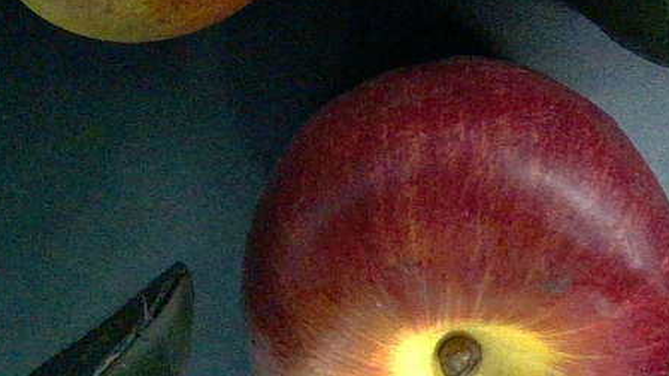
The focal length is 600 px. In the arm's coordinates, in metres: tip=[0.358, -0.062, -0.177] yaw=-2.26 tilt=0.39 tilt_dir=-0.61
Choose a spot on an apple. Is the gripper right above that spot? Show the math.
Apple: at (471, 275)
Where the gripper would land: (435, 289)
Offset right in the image ~ 0.004 m
Offset up in the image ~ 0.010 m
Image right, in the arm's axes = (cos(yaw), sin(yaw)) = (cos(-2.26), sin(-2.26)) = (-0.636, -0.772)
Image up, in the arm's axes = (-sin(yaw), cos(yaw)) = (0.772, -0.636)
Move = offset right * image right + offset up * image up = 0.004 * (-0.636, -0.772) + 0.010 * (0.772, -0.636) = (0.005, -0.009) m
Goal = tip + move = (0.358, -0.062) + (0.005, -0.009) = (0.363, -0.071) m
Distance to move = sqrt(0.005**2 + (-0.009)**2) = 0.010 m
Lined up (within 0.02 m)? 0.010 < 0.02, so yes
